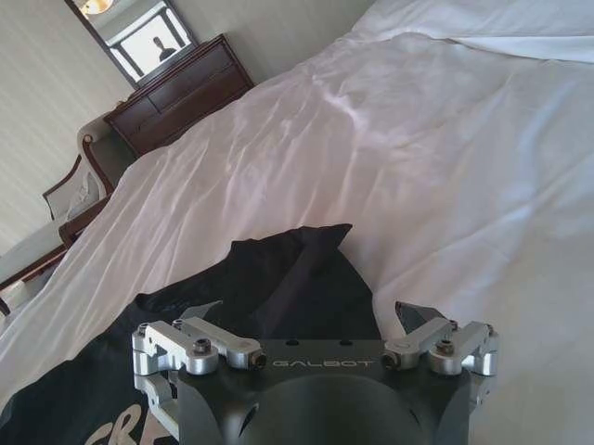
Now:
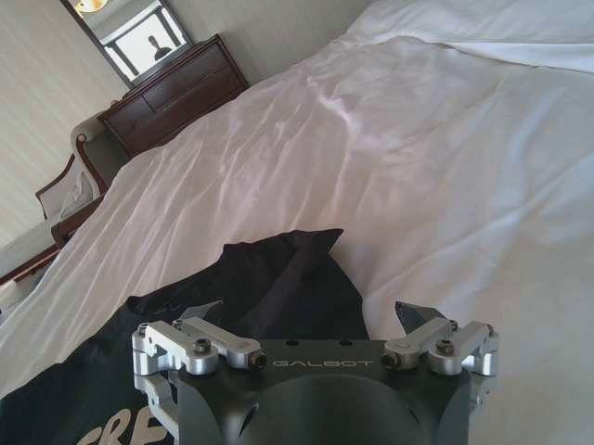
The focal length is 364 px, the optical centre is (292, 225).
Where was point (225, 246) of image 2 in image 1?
[233, 243]
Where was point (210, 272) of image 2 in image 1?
[217, 269]
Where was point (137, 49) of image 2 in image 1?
[142, 50]
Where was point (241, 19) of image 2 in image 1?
[246, 18]
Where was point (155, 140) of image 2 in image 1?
[161, 140]
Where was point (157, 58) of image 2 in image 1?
[162, 59]
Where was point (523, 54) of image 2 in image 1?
[533, 47]
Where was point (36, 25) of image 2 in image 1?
[43, 27]
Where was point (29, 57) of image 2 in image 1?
[36, 60]
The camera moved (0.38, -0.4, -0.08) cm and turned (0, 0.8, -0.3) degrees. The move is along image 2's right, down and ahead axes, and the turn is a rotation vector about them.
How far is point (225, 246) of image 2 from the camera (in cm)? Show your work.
Match in image 1: (233, 243)
Lens distortion: small
Without the rotation = (233, 243) rotated by (0, -0.8, 0.3) degrees = (228, 243)
Disparity in x = 228 − 225 = 3 px, too small to triangulate
Depth ≈ 47.8 cm
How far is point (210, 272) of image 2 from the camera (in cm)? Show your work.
Match in image 1: (217, 269)
Lens distortion: small
Without the rotation = (217, 269) rotated by (0, -0.8, 0.3) degrees = (211, 269)
Disparity in y = 269 − 272 = -3 px, too small to triangulate
Depth ≈ 46.6 cm
